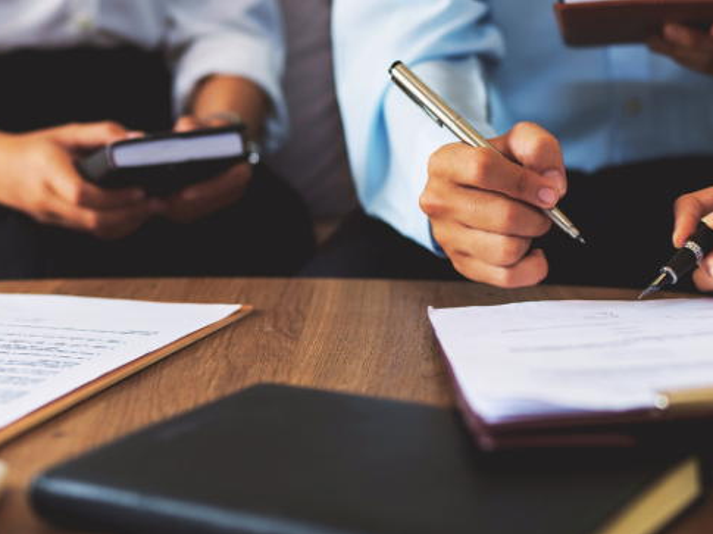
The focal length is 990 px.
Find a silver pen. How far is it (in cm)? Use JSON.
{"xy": [459, 127], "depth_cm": 57.0}
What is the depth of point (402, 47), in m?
0.782
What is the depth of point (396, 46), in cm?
78.4
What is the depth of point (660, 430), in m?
0.345
